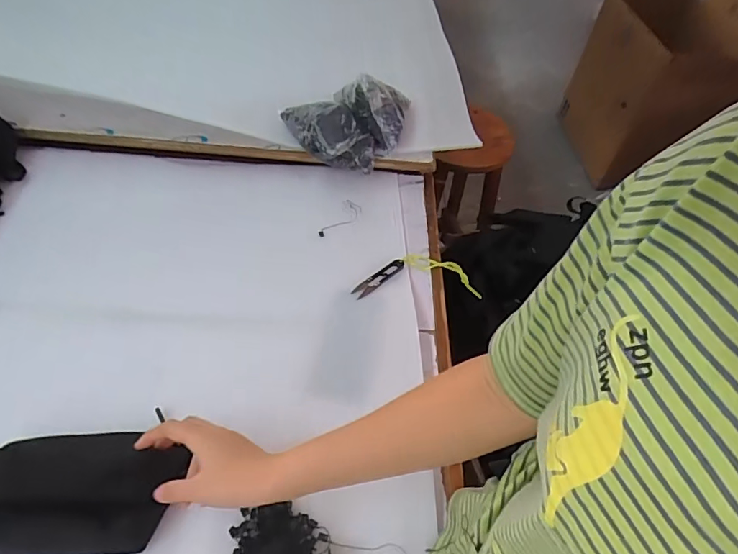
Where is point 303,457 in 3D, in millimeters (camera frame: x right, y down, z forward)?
(-56, 156, 417)

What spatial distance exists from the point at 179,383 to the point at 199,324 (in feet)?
0.271

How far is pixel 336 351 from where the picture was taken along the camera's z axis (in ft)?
2.056

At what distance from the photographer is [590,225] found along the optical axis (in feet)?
0.928

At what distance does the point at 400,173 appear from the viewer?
87.0cm

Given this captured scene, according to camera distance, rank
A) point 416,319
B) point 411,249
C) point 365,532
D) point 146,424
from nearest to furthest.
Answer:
point 365,532
point 146,424
point 416,319
point 411,249

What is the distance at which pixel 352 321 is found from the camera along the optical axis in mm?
663

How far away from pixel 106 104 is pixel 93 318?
38.0cm

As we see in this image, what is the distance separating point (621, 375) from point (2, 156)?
905 millimetres

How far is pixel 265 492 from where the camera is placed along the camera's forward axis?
0.421 m

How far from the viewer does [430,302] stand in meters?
0.715

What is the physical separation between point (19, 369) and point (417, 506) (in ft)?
1.653

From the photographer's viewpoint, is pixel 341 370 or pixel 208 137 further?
pixel 208 137

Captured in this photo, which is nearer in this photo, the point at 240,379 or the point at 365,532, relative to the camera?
the point at 365,532

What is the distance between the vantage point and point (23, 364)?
0.596 metres

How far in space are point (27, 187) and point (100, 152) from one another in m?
0.123

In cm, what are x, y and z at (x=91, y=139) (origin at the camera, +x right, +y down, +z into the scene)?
(-46.5, -23.0, 81.1)

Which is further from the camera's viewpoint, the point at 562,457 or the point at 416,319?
the point at 416,319

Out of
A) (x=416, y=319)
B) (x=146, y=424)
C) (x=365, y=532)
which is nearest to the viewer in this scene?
(x=365, y=532)

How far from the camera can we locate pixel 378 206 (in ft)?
2.694

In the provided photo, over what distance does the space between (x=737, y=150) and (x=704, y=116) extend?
2.752 metres

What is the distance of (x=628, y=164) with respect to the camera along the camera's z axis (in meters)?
2.475

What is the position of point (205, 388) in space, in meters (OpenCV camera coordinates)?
(-0.193, 0.131, 0.571)
